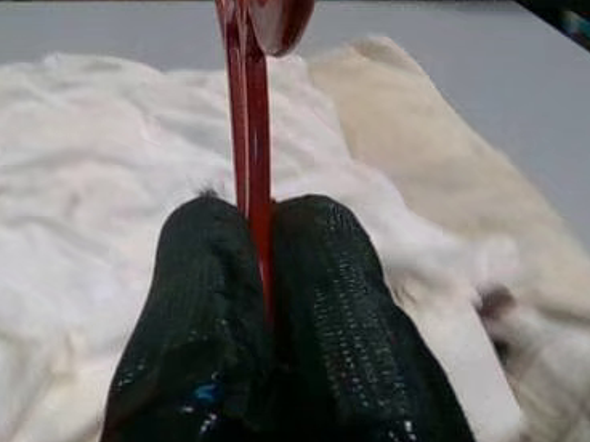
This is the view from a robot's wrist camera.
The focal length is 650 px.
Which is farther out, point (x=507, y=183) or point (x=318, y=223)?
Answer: Point (x=507, y=183)
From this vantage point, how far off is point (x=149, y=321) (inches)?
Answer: 3 inches
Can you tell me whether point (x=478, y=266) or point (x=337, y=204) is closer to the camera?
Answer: Point (x=337, y=204)
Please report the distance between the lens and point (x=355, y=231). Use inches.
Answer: 3 inches
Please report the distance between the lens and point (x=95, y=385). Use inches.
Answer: 9 inches
